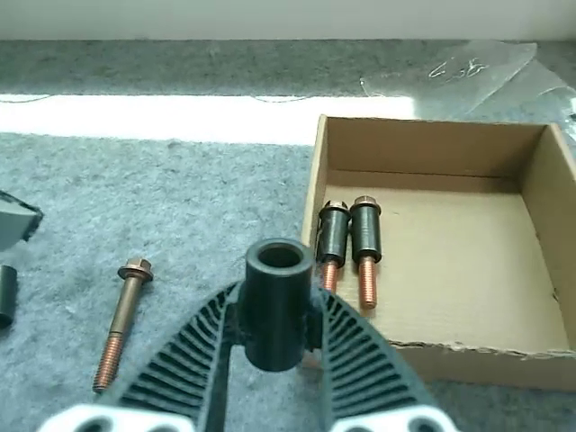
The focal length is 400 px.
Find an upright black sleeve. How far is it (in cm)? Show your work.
Pixel: (280, 298)
Opposite edges: (263, 370), (286, 238)
Apparent size = √((286 - 263)² + (370 - 238)²) = 134 px
Actual size ≈ 3.7 cm
Depth = focal length · actual size / apparent size = 400 · 3.7 / 134 = 11.0 cm
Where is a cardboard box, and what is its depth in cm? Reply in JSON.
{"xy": [530, 355], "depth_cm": 16.9}
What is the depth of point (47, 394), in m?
0.210
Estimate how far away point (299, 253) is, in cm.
10.8
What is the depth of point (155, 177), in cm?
31.0
